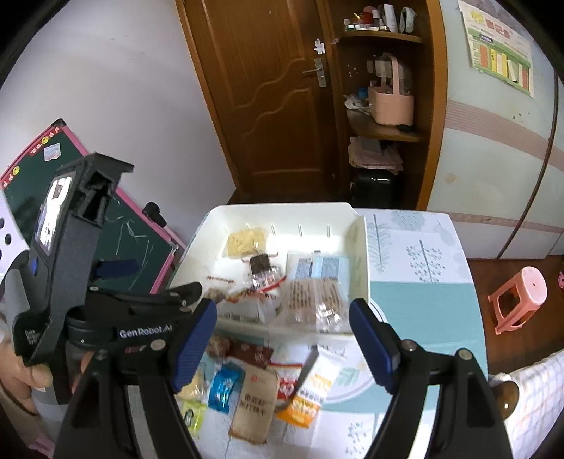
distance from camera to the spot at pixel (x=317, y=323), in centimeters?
24.3 cm
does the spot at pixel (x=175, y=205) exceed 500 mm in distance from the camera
Yes
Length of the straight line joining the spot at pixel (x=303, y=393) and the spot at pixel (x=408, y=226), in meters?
0.395 m
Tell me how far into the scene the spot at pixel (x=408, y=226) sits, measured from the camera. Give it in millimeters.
425 mm
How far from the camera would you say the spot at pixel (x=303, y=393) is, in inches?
9.2 in
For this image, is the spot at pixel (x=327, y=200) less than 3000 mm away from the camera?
Yes
